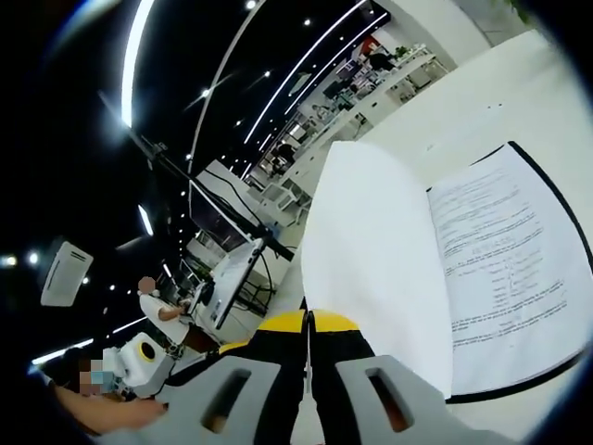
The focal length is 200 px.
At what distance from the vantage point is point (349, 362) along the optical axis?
5.1cm

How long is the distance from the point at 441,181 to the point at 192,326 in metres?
2.43

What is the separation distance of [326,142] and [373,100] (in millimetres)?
894

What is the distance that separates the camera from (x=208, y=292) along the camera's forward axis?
641 mm

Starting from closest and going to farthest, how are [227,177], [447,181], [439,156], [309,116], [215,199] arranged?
[447,181] < [439,156] < [215,199] < [227,177] < [309,116]

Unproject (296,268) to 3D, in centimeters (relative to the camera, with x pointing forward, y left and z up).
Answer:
(55.1, 2.0, -12.0)

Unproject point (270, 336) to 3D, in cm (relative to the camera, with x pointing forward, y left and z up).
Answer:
(7.1, 1.4, -4.5)

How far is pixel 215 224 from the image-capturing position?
0.56m

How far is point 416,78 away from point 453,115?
14.385 feet

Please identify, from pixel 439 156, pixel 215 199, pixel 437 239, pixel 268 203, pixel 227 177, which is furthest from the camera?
pixel 227 177

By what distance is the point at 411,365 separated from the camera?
114 millimetres

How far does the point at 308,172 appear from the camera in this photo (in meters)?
2.67

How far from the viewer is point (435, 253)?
0.651ft

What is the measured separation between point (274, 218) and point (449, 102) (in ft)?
11.27

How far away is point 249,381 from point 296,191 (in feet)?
10.62

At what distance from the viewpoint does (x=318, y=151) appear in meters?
2.49

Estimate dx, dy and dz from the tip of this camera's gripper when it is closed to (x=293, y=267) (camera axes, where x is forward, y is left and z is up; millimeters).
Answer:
(453, 36, -61)

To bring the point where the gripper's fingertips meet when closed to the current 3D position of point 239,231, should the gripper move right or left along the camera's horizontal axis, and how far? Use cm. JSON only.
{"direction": "left", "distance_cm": 16.8}

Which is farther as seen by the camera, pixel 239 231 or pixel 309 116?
pixel 309 116

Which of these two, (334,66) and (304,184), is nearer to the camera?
(304,184)

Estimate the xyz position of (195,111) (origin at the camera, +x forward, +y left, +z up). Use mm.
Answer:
(2600, 1881, 2001)

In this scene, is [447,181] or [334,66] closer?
[447,181]

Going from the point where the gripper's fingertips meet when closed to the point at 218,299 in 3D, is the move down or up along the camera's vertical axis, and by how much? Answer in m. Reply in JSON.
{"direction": "down", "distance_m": 0.157}

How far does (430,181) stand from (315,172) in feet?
7.92

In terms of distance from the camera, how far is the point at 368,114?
6.291 ft

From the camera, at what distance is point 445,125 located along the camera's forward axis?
1.144 feet

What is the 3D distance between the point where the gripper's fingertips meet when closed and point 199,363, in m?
0.19
